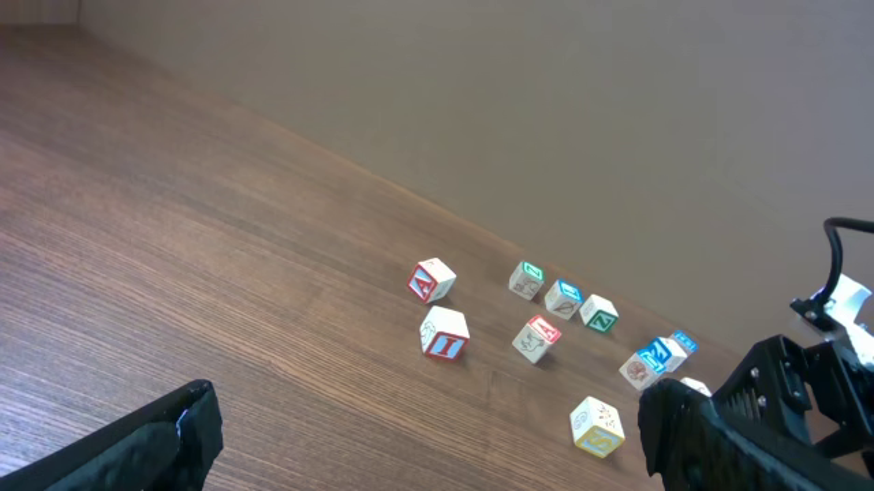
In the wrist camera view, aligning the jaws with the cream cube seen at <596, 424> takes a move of 123 mm to the right and 204 mm down.
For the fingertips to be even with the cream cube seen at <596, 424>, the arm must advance 177 mm.
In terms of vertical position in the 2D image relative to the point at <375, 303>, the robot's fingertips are further down.
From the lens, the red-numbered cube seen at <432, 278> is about 413 mm away.
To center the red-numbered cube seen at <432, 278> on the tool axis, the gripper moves 6 mm to the left and 136 mm down.
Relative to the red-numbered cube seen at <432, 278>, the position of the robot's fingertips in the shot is lower.
